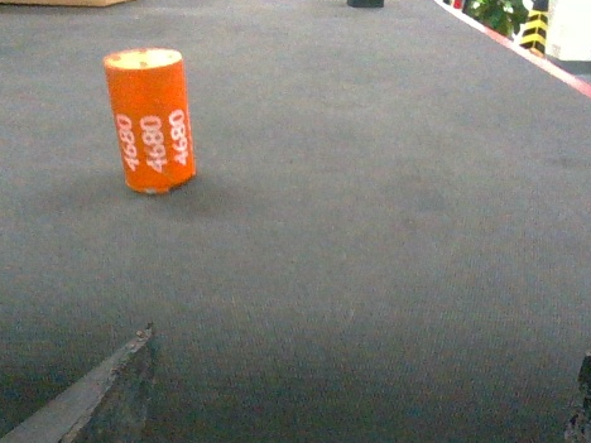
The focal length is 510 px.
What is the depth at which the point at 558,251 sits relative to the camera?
0.903 feet

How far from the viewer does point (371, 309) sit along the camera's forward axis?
0.782ft

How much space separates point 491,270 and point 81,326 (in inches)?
7.92

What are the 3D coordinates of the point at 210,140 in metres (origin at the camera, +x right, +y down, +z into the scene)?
(-0.069, -0.065, 0.413)

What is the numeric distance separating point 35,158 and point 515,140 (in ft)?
1.248

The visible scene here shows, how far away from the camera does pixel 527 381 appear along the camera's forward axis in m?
0.226

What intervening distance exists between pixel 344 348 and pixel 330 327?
0.012m

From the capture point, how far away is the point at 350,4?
1215 mm

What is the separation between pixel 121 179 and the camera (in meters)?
0.344

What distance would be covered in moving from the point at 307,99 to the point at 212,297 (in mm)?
334

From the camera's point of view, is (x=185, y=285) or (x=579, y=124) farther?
(x=579, y=124)

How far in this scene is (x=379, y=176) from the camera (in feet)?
1.175

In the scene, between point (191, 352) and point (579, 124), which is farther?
point (579, 124)

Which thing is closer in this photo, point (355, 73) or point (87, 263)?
point (87, 263)

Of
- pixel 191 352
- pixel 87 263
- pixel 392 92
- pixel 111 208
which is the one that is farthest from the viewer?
pixel 392 92

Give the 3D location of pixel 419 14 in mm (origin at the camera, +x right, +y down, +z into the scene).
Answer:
(269, -448, 1106)

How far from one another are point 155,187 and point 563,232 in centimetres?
24.9

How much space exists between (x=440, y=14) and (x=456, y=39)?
299 millimetres

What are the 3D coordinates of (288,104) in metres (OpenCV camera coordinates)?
(-0.007, -0.116, 0.509)

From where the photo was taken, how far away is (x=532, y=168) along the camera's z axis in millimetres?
375

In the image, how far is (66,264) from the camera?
26.1cm

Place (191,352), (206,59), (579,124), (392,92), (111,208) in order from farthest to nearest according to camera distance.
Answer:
(206,59), (392,92), (579,124), (111,208), (191,352)

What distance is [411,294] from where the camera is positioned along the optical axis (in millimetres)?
245
